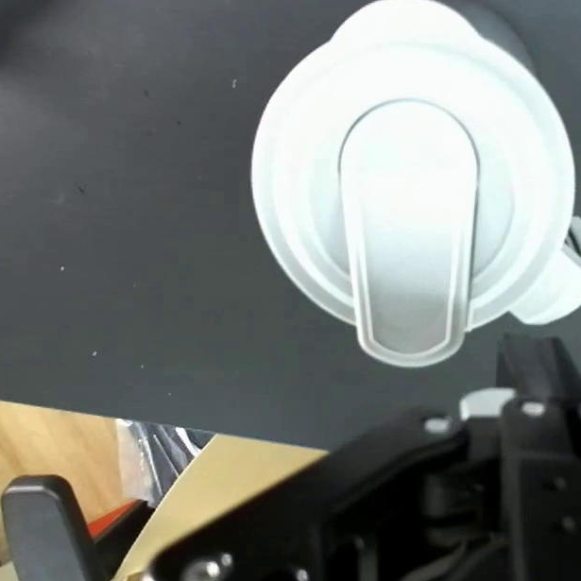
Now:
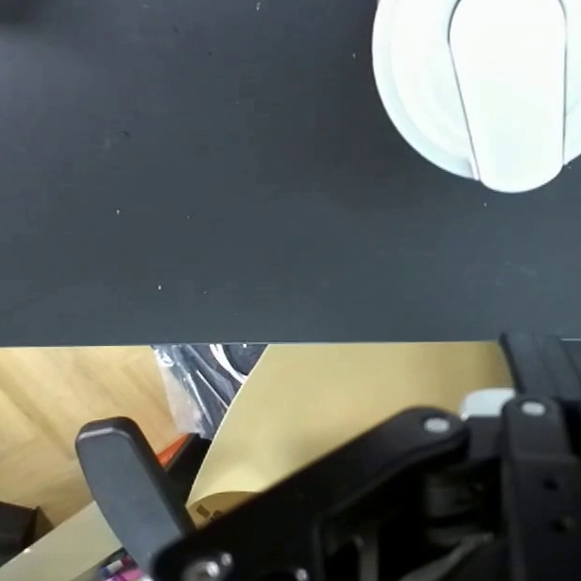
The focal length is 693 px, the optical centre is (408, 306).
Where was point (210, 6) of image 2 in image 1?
[185, 76]
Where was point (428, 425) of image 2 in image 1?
on the gripper
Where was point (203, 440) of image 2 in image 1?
[148, 510]
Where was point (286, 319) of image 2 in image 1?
[225, 409]
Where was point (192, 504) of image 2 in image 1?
[120, 578]
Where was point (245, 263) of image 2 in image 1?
[188, 343]
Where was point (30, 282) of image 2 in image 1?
out of view
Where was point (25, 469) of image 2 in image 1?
out of view
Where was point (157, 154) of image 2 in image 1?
[111, 216]
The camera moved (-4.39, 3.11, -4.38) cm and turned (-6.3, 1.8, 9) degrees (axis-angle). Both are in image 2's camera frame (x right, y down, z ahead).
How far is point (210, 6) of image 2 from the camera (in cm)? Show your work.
In image 1: (185, 76)
Lens distortion: small
Corrected for the turn = (185, 76) rotated by (6.3, -1.8, -9) degrees = (110, 27)
Disparity in x = 110 - 210 = -100 px
Pixels from centre = 110 - 408 = -298 px
Depth = (focal length * move right - pixels from centre * move ahead) / disparity = (693 * (-4.39) - (-298) * (-4.38)) / (-100) = (-3042.27 - 1305.24) / (-100) = -4347.51 / (-100) = 43.5 cm
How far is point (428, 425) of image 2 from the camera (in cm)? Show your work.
In image 1: it moves with the camera, so can't triangulate
Depth ~ 12.0 cm
